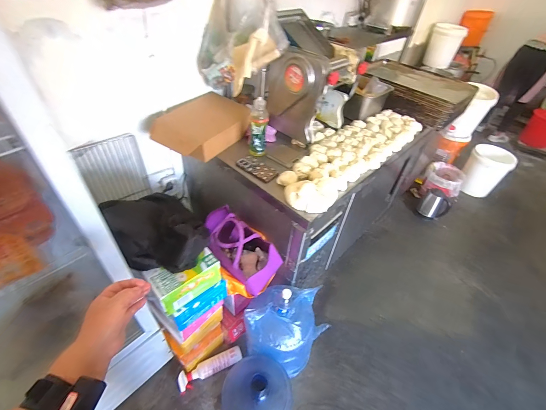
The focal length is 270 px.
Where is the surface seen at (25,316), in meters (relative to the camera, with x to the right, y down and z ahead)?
(-0.886, 0.398, 0.965)

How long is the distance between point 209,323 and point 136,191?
697 mm

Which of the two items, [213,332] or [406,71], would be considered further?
[406,71]

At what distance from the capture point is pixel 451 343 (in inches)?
56.17

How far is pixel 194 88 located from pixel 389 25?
1342 mm

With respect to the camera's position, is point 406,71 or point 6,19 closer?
point 6,19

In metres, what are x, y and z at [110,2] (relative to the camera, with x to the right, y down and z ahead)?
(-0.465, -0.578, 0.771)

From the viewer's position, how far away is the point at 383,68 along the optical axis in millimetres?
1830

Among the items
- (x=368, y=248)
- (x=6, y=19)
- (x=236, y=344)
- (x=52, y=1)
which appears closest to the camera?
(x=6, y=19)

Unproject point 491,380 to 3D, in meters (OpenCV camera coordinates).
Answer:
(1.050, 0.847, 1.300)

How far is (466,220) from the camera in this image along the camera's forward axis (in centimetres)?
219.3

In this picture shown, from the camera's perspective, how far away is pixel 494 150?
7.199ft

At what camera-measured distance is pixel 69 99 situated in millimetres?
888

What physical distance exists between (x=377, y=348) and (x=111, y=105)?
1.69 meters

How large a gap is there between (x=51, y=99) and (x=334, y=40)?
1.32 metres

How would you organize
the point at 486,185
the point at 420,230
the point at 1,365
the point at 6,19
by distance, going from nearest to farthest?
the point at 6,19
the point at 1,365
the point at 420,230
the point at 486,185

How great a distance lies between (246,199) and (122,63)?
68.7 cm

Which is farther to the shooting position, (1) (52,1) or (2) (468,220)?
(2) (468,220)

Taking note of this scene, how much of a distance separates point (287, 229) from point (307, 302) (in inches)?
14.76

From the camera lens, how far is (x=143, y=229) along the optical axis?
835 millimetres

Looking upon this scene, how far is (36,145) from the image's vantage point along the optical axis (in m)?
0.45

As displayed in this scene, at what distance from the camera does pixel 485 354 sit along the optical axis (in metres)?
1.40

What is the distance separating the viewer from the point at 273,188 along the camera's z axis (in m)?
0.99
